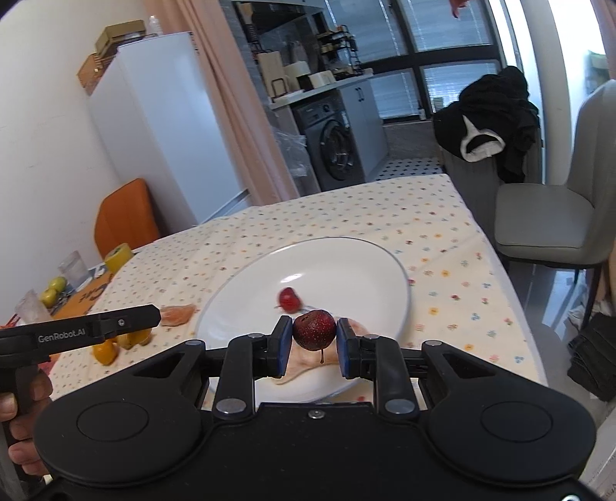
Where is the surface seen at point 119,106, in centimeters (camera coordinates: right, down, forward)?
(-83.8, -63.0, 87.9)

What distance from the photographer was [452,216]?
0.346 meters

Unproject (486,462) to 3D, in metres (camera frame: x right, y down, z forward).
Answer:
(0.030, 0.037, 0.035)

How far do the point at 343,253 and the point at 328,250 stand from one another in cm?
1.8

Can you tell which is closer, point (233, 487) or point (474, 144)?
point (233, 487)

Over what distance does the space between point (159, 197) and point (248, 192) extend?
16.93 inches

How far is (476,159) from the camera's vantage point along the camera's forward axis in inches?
36.26

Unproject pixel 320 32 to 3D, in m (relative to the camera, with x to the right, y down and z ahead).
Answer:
(0.028, -2.205, 2.226)

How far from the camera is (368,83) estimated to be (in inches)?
88.54

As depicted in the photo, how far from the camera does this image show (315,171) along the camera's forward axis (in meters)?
1.720

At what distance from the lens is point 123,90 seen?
0.815 meters

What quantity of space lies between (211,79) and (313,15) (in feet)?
6.473

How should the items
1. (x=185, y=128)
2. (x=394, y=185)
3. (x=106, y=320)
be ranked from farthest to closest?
(x=185, y=128) > (x=394, y=185) > (x=106, y=320)

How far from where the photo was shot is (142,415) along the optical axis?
46 millimetres

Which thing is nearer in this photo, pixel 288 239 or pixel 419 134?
pixel 288 239

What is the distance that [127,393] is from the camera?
2.05 inches

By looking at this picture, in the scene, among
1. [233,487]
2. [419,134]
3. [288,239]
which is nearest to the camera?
[233,487]

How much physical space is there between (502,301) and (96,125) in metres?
1.711

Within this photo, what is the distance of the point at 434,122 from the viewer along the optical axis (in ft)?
3.238

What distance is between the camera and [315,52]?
7.560ft

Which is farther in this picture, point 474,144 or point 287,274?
point 474,144

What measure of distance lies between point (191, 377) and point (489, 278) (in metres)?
0.265

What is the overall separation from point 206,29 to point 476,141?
1270 mm
